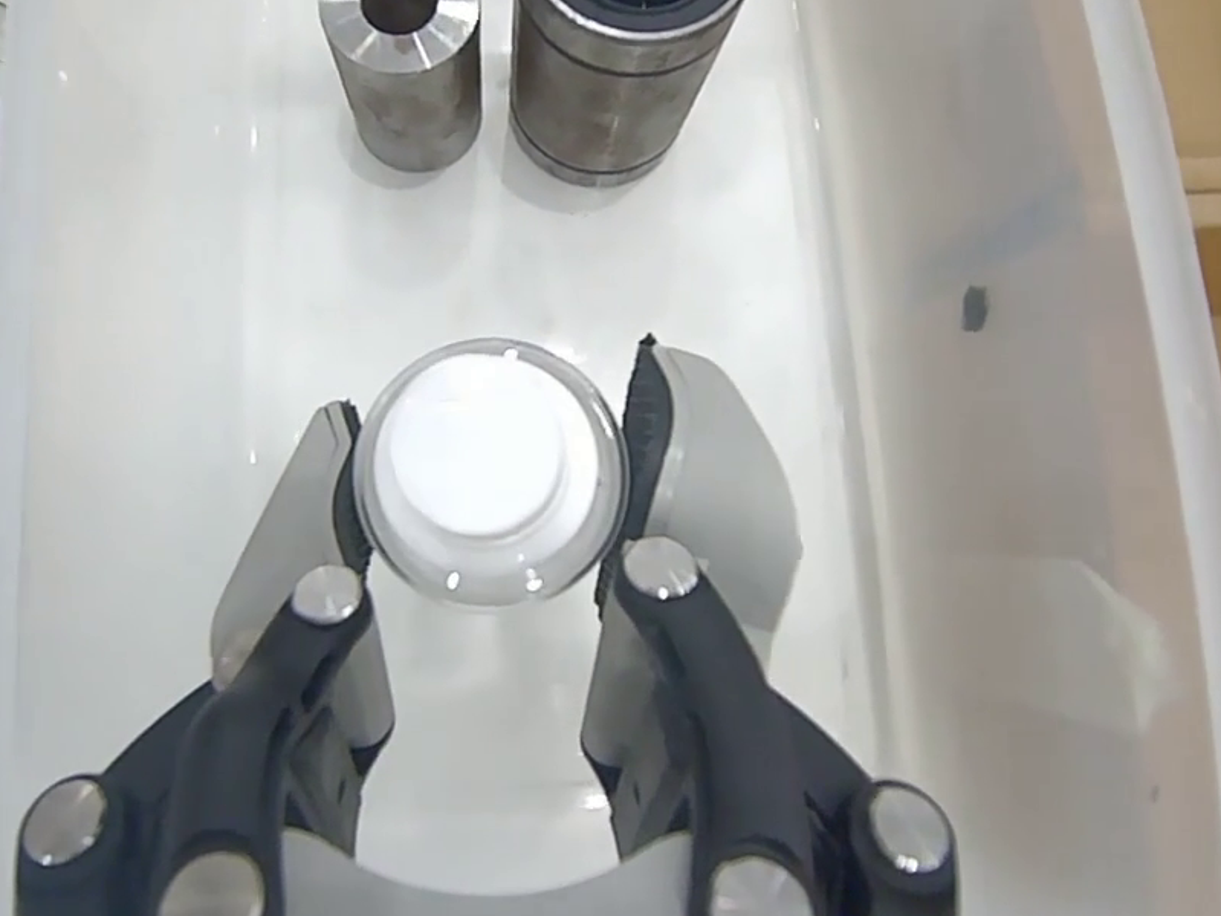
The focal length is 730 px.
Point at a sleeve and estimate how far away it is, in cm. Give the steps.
Location: (401, 54)
Endpoints: (331, 53), (479, 50)
Apparent span = √((479 − 331)² + (53 − 50)²) = 148 px
Real span ≈ 3.4 cm
Distance = focal length × real span / apparent span = 730 × 3.4 / 148 = 16.8 cm
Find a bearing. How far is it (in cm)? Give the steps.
Location: (630, 28)
Endpoints: (514, 6), (739, 13)
Apparent span = √((739 − 514)² + (13 − 6)²) = 225 px
Real span ≈ 4.8 cm
Distance = focal length × real span / apparent span = 730 × 4.8 / 225 = 15.6 cm
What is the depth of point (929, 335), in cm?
17.6
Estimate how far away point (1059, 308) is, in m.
0.13
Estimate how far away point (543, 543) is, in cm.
9.9
